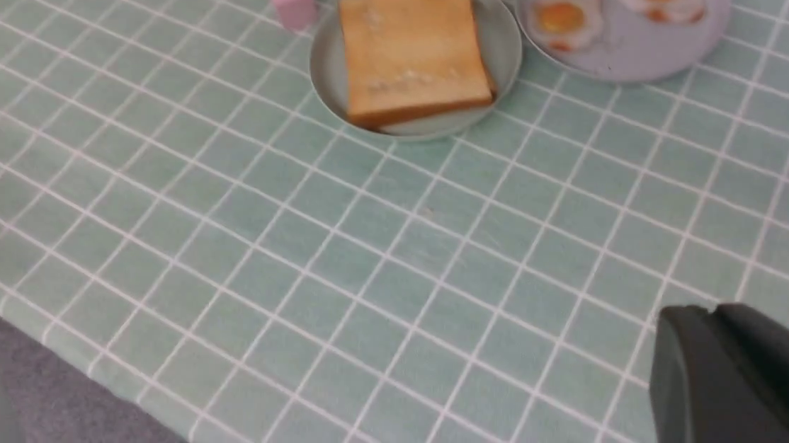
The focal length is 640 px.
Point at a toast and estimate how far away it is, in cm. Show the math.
Position in the image: (418, 77)
Edge pixels: (347, 64), (479, 48)
Size in the image = √((479 - 347)² + (64 - 48)²) = 133 px
Actual size ≈ 11.0 cm
Depth = focal length · actual size / size in the image = 640 · 11.0 / 133 = 52.9 cm
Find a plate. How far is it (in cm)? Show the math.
Position in the image: (642, 51)
Edge pixels: (515, 7), (729, 7)
Size in the image = 729 - 515 = 214 px
Actual size ≈ 18.7 cm
Depth = focal length · actual size / size in the image = 640 · 18.7 / 214 = 55.9 cm
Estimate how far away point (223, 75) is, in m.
0.607
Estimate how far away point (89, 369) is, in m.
0.478
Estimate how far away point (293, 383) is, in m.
0.457
